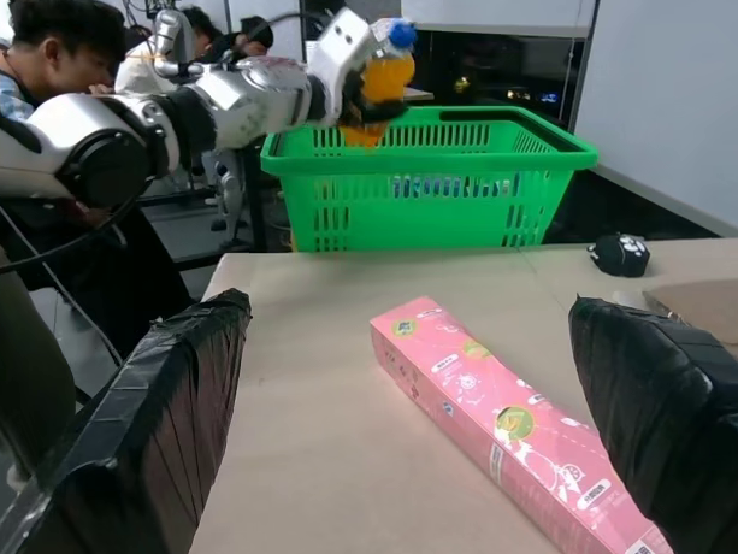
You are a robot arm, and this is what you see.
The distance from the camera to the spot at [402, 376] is 383 millimeters.
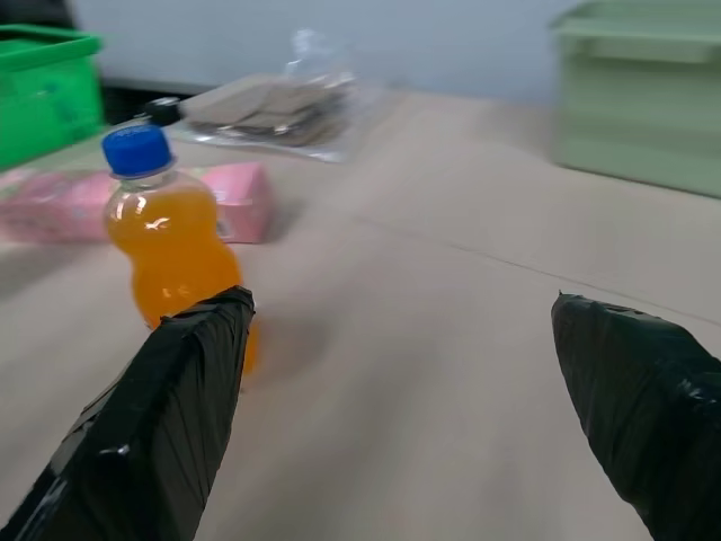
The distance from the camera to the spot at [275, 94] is 629 millimeters.
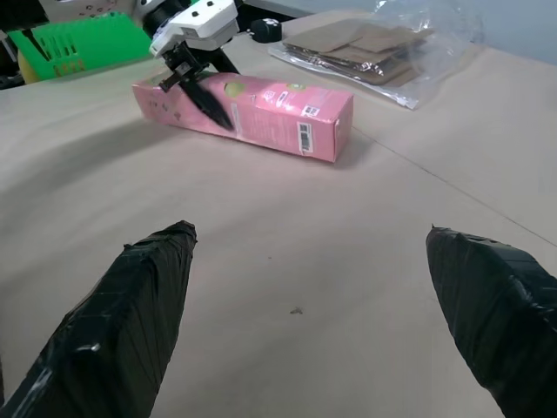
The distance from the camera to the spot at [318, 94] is 336 millimeters.
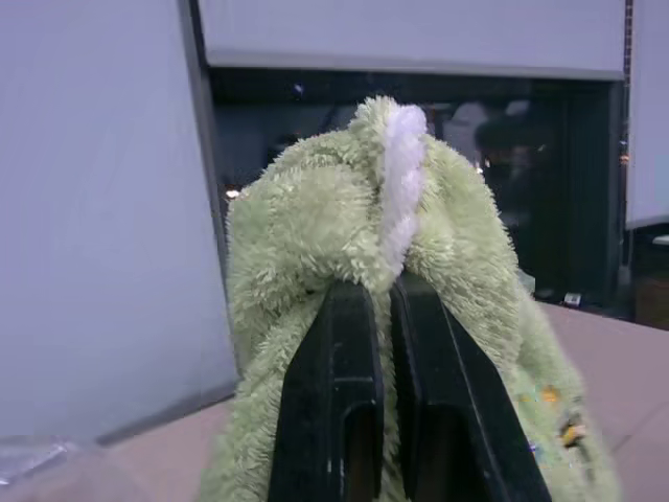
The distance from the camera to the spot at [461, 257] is 96 millimeters.
